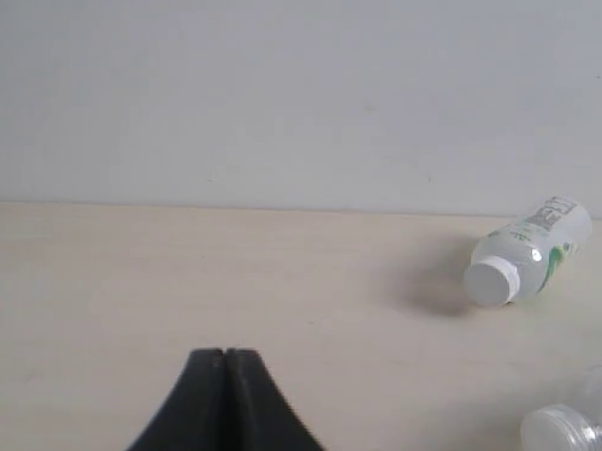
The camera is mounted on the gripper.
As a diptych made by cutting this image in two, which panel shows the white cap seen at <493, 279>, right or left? right
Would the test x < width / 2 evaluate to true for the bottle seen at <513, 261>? no
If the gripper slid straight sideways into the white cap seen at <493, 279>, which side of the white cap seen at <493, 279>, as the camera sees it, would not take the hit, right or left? right
